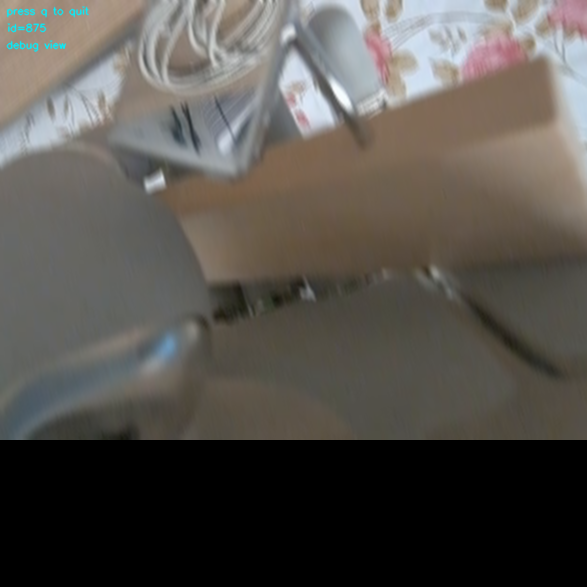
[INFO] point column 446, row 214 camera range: 7.9 cm
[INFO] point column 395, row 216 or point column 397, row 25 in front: point column 395, row 216
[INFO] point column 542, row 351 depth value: 6.3 cm
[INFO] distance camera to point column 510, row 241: 7.9 cm
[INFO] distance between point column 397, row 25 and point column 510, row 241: 38.9 cm
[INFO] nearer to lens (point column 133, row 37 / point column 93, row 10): point column 93, row 10
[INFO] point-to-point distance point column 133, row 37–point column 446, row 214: 51.1 cm
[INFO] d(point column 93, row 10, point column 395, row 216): 42.3 cm
